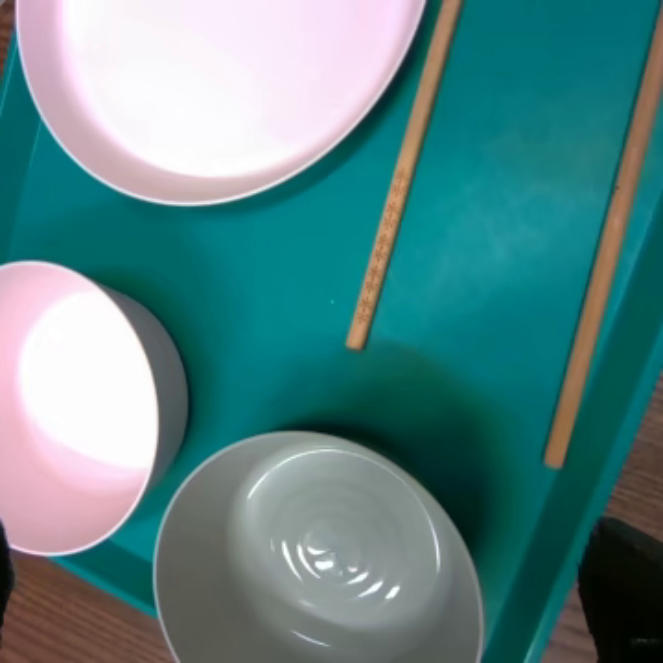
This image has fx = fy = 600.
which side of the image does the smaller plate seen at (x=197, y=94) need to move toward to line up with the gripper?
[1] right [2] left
[1] right
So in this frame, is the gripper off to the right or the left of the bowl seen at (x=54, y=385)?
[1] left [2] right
[2] right
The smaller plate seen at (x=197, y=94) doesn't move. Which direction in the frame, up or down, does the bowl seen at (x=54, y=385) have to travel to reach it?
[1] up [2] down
[1] up
